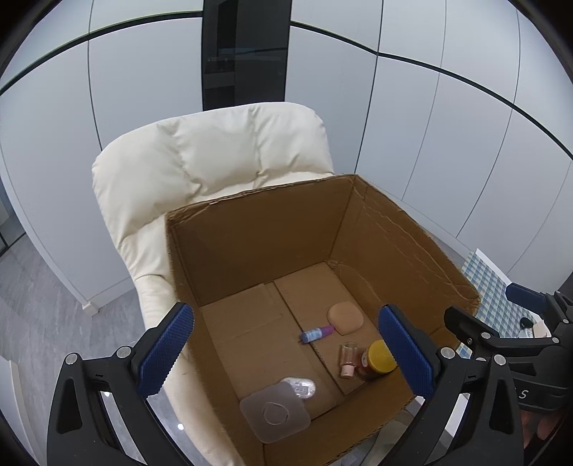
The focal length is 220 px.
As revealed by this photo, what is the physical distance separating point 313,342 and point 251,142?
0.404m

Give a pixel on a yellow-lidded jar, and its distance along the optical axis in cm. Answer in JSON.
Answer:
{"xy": [380, 358], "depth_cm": 27.1}

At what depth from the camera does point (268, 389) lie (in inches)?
10.06

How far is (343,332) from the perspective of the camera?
35.6 cm

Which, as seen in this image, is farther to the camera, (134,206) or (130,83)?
(130,83)

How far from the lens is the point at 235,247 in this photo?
0.313 metres

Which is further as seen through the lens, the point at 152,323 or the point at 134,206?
the point at 134,206

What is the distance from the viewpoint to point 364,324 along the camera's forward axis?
1.240ft

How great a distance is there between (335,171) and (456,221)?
886 millimetres

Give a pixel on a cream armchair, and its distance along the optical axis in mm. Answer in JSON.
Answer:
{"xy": [215, 154], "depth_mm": 385}

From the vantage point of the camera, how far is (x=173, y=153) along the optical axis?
33.9 centimetres

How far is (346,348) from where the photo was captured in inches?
12.82

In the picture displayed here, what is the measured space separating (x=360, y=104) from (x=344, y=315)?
1326mm

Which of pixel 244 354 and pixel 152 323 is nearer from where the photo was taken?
pixel 152 323

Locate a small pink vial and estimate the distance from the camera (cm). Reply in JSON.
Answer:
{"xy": [348, 359], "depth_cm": 30.8}

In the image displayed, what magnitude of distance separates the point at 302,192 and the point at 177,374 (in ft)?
0.946

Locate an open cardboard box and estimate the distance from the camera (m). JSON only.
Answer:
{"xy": [258, 229], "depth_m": 0.314}

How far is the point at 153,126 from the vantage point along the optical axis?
304 mm

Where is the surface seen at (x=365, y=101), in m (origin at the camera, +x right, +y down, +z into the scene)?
(0.524, -0.913, 1.154)

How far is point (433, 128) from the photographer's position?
946 mm

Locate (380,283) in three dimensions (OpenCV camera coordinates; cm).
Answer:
(16.9, 7.4, 35.7)

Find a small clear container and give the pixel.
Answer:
(274, 413)

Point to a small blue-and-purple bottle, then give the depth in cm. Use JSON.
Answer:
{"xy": [316, 333], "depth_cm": 33.8}
